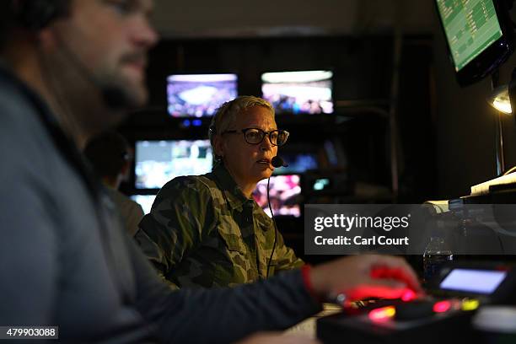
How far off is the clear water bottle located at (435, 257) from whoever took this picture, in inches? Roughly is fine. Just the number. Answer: 79
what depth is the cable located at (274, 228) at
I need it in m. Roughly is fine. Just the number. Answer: 2.25
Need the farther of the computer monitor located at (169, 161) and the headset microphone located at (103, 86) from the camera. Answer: computer monitor
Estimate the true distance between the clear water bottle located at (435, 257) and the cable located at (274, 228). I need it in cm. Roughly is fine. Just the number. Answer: 45
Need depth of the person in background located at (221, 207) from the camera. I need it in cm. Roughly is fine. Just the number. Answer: 207
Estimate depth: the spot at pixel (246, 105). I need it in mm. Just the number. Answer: 2235
